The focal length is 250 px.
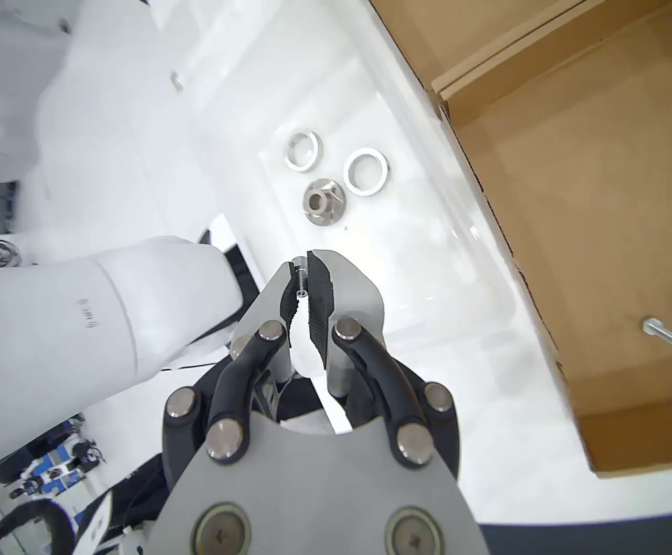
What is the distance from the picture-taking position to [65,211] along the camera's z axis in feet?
7.832

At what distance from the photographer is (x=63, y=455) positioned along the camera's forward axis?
306.7 centimetres

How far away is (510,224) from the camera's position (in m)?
0.218

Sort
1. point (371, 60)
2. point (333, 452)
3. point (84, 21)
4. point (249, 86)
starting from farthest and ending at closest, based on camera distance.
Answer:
point (84, 21) > point (249, 86) > point (371, 60) > point (333, 452)

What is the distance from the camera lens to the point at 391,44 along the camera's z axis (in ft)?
0.760

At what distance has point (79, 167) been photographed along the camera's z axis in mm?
2086

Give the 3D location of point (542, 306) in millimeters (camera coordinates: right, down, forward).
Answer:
(201, 34, 216)

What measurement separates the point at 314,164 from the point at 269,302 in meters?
0.241

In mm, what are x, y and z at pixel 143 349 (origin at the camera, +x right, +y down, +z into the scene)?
(-251, 114, 353)

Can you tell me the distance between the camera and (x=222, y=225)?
914 millimetres

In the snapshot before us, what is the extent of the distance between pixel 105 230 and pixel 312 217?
2557 mm

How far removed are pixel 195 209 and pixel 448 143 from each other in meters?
1.467

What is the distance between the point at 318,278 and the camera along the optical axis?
11.4 cm

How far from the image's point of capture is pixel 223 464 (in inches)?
2.11

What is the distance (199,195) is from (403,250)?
1370 millimetres

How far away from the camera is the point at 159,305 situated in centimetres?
36.8

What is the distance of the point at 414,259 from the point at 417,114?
0.144 meters

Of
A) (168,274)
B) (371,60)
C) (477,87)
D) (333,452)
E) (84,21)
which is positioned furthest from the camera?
(84,21)

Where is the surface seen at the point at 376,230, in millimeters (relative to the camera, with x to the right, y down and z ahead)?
(61, -43, 285)

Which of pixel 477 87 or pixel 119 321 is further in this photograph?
pixel 119 321

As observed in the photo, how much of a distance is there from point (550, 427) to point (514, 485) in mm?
90

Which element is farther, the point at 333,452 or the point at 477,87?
the point at 477,87
